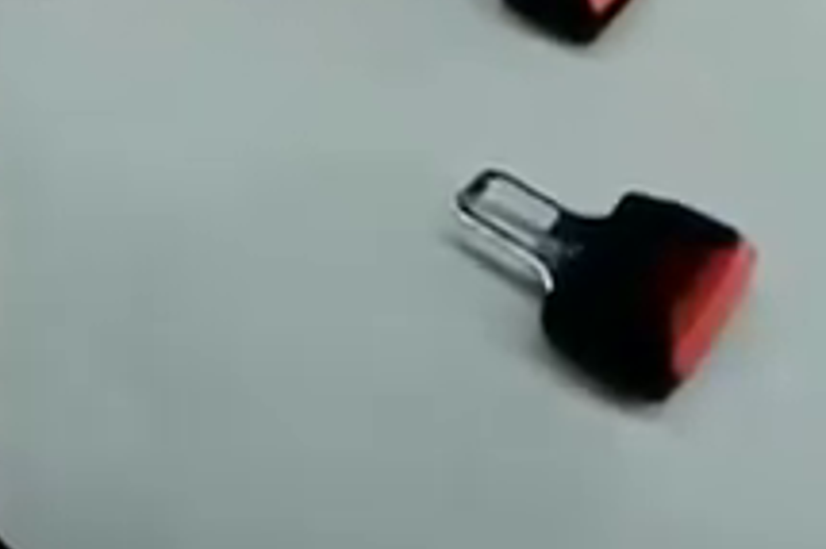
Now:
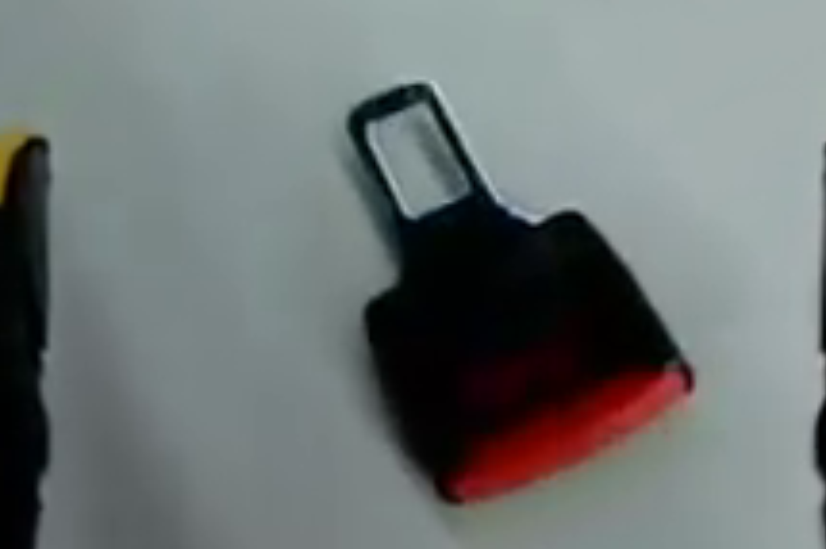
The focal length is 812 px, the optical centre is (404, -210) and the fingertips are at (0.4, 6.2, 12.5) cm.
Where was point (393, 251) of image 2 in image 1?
[532, 272]
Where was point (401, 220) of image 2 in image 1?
[529, 246]
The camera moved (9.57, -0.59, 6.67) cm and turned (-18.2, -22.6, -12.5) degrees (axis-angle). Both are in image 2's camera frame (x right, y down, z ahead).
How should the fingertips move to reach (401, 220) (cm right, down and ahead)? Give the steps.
Match in image 1: (529, 246)
Lens distortion: noticeable, but triangulation still works here
With the camera's turn undone = (529, 246) rotated by (18.2, 22.6, 12.5) degrees = (776, 32)
Disparity in x = 776 − 401 = 375 px
Pixels from centre = 776 − 404 = 372 px
Depth = (focal length × move right − pixels from centre × move ahead) / disparity = (812 × 9.57 − 372 × 6.67) / 375 = (7770.84 − 2481.24) / 375 = 5289.6 / 375 = 14.1 cm
Right of the camera ≈ -0.1 cm
Down from the camera ≈ 8.3 cm
From the fingertips = (right, down, depth) − fingertips = (-0.1, 8.3, 14.1) − (0.4, 6.2, 12.5) = (-0.5, 2.1, 1.6) cm
Between the fingers? no
